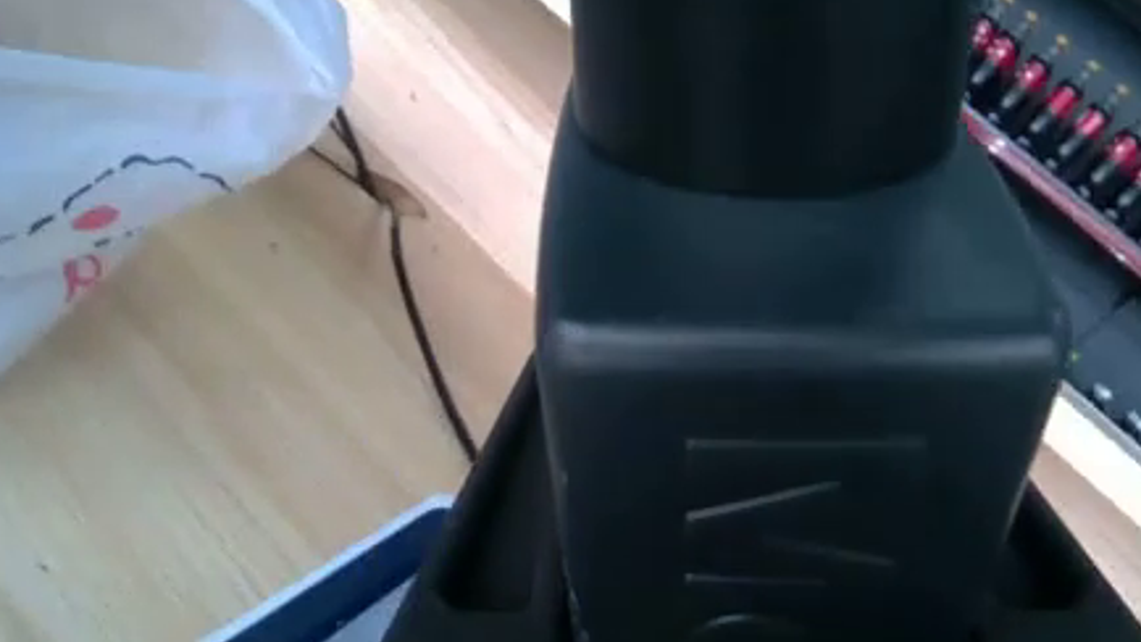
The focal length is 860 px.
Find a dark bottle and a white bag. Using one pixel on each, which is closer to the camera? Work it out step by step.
Dark bottle: at (1037, 138), depth: about 169.1 cm
White bag: at (151, 74), depth: about 22.9 cm
Compare the depths: 22.9 < 169.1
Answer: white bag
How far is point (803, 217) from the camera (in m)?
0.060
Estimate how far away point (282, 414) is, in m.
0.317
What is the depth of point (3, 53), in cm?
20.1
